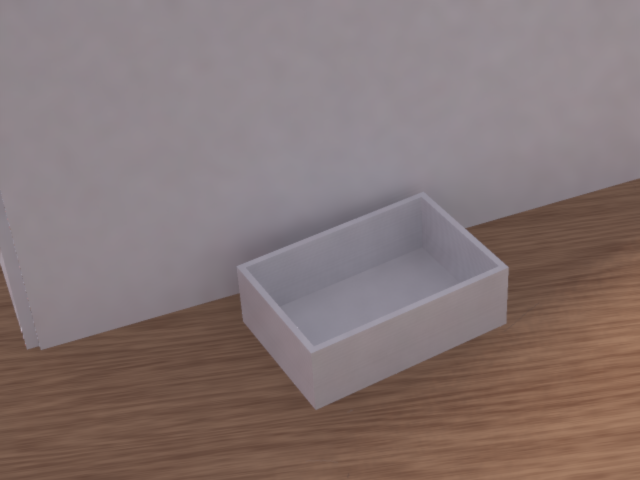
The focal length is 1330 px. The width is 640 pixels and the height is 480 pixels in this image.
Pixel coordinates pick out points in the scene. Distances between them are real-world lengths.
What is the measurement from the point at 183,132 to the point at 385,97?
10.7cm

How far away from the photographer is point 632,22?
2.344 ft

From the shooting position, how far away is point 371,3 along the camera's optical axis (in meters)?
0.65

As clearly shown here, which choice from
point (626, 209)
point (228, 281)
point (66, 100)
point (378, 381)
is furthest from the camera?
point (626, 209)

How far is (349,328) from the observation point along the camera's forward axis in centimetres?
69.2

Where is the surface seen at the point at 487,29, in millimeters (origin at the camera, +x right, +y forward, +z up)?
(86, 682, 108)

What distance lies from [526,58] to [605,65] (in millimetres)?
52

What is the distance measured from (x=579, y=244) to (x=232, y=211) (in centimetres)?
19.6

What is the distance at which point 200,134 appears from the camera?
655 mm

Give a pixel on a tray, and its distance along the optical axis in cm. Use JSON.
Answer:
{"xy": [368, 288], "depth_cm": 71.6}

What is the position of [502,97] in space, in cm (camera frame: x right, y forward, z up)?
(9.7, 71.2, 7.6)

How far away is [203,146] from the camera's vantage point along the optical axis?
66.0 cm

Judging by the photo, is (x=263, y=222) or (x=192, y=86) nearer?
(x=192, y=86)

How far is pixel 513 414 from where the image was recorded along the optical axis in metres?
0.64

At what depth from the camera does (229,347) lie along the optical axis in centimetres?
69.0

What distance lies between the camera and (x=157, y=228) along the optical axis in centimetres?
67.9

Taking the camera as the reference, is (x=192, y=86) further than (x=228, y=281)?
No
